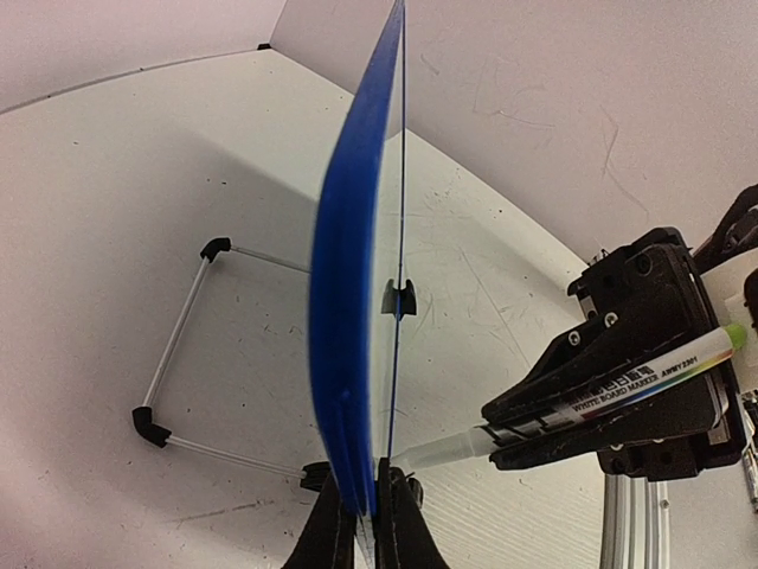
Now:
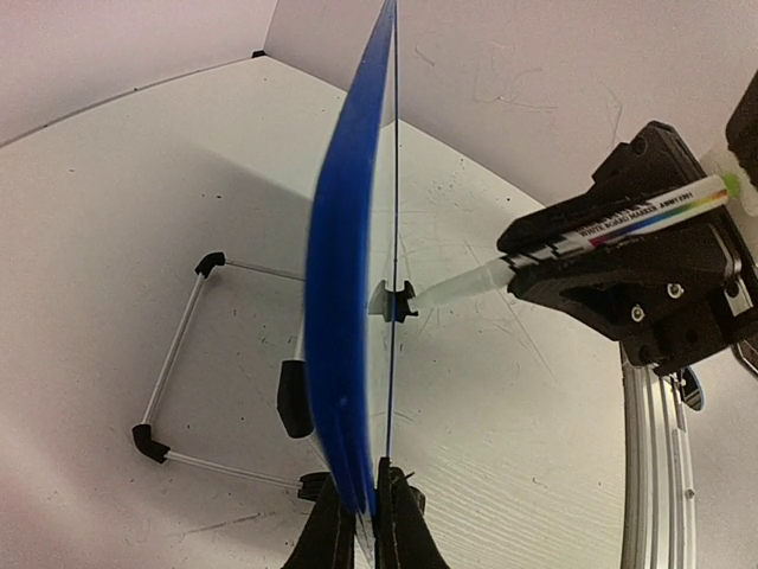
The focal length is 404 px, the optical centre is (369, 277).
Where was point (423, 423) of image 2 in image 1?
[418, 420]
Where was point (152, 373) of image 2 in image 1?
[153, 355]
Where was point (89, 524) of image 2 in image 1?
[83, 507]
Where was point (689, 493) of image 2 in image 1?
[664, 503]
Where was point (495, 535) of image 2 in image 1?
[484, 532]
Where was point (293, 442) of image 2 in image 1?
[294, 431]
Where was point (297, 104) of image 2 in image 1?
[302, 100]
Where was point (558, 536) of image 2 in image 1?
[542, 536]
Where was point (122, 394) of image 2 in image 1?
[121, 373]
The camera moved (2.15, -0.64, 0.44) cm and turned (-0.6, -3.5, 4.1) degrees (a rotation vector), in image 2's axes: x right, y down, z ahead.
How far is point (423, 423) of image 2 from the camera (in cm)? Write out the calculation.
In image 1: (418, 420)
Lens distortion: too large to triangulate
Depth ≈ 27.3 cm
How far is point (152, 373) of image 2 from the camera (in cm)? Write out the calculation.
In image 1: (153, 355)
Lens distortion: too large to triangulate
Depth ≈ 22.4 cm
